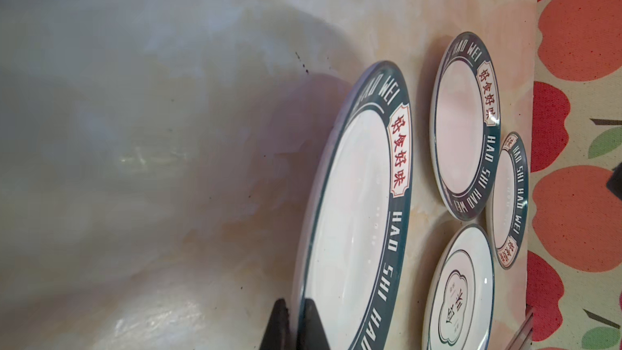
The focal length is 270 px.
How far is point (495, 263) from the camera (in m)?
0.41
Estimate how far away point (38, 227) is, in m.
0.09
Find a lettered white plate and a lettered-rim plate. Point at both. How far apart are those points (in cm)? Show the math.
Lettered white plate: pixel (507, 206), depth ≈ 41.9 cm
Lettered-rim plate: pixel (467, 49), depth ≈ 28.1 cm
Gap across the image ≈ 23.2 cm
Depth gap = 41.9 − 28.1 = 13.8 cm
Straight-line distance = √(gap across the image² + depth gap²) = √(23.2² + 13.8²) = 27.0 cm
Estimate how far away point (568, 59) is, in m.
0.54
